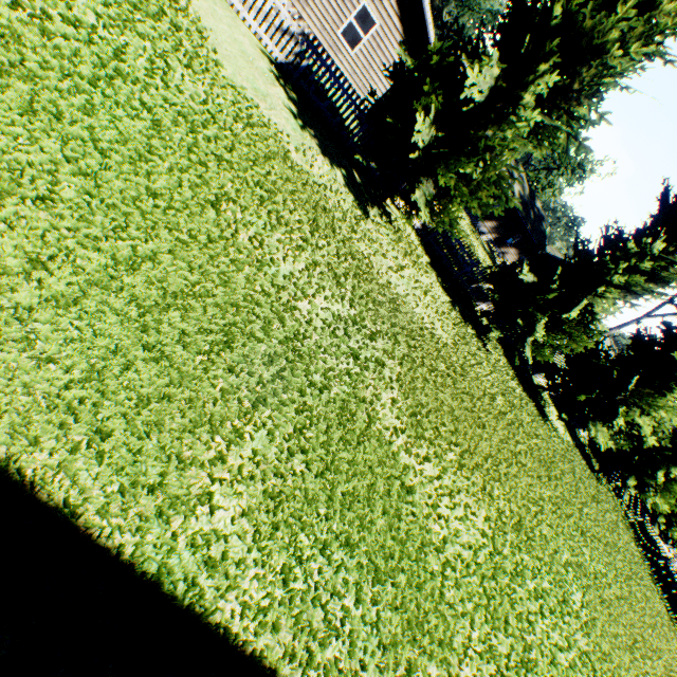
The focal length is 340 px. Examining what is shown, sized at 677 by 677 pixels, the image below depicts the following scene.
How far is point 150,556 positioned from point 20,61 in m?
5.01

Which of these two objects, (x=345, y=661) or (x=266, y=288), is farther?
(x=266, y=288)

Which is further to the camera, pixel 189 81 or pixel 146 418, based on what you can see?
pixel 189 81

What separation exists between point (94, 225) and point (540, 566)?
10.9 m

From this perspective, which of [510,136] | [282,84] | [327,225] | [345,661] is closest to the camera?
[345,661]

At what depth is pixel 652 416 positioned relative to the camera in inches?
590

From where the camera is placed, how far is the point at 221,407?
352cm

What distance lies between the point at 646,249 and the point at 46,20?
1463cm

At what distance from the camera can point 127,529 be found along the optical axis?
2510 mm

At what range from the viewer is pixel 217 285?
425 centimetres

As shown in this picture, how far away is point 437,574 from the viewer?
198 inches

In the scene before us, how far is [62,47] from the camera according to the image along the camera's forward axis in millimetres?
4031

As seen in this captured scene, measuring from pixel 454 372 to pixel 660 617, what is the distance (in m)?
19.4

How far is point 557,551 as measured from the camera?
965 cm

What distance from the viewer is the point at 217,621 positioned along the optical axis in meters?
2.68

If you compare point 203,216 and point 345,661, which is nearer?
point 345,661

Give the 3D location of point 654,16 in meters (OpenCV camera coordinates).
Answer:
(6.11, -6.23, 6.55)

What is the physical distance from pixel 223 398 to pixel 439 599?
4218 mm

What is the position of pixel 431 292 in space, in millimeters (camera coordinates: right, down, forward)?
(3213, -1597, 11750)

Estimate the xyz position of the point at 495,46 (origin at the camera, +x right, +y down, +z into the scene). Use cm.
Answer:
(392, -729, 844)

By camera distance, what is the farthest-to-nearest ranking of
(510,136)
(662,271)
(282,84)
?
(662,271) > (282,84) > (510,136)

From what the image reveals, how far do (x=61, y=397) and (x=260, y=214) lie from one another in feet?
13.4

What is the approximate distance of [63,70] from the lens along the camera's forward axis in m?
3.87
